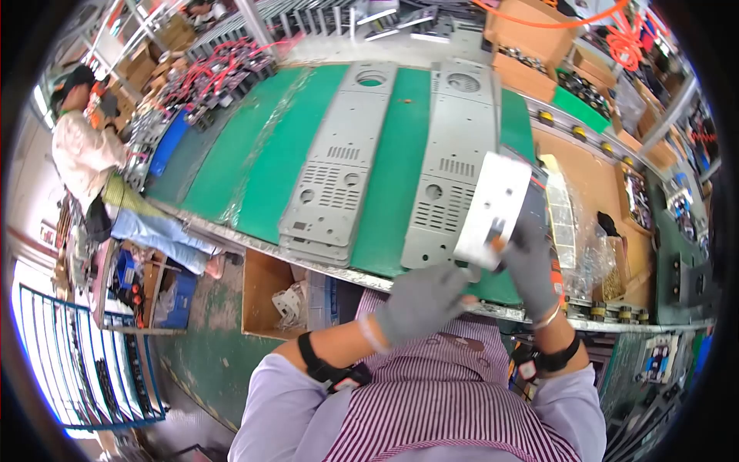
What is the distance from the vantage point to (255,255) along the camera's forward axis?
34.11 inches

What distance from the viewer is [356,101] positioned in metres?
0.536

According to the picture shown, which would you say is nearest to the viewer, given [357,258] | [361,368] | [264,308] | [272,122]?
[361,368]

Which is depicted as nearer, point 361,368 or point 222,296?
point 361,368

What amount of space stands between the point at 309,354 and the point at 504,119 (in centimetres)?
66.3

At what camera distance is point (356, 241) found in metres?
0.446

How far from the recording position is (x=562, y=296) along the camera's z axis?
34.4 centimetres

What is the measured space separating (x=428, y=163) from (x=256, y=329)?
0.838 m

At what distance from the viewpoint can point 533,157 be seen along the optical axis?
18.20 inches

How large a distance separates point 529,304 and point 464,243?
0.403 ft

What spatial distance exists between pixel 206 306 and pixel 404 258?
1486 millimetres

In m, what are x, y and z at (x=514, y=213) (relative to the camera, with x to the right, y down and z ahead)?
(0.184, -0.018, 0.255)

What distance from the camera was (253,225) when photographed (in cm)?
51.1

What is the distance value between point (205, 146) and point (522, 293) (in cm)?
89.1

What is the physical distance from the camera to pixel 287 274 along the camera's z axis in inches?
43.71

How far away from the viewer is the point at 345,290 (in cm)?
61.0

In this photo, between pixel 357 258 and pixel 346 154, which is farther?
pixel 346 154

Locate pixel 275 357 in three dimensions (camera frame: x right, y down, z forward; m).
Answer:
(-0.121, 0.171, 0.261)

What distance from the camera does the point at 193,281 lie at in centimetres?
130.9

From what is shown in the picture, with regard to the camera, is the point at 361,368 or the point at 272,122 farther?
the point at 272,122

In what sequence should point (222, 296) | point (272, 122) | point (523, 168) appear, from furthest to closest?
1. point (222, 296)
2. point (272, 122)
3. point (523, 168)

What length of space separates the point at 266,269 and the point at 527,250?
3.161 ft

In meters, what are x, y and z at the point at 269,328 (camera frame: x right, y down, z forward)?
(-0.411, 0.423, 0.863)
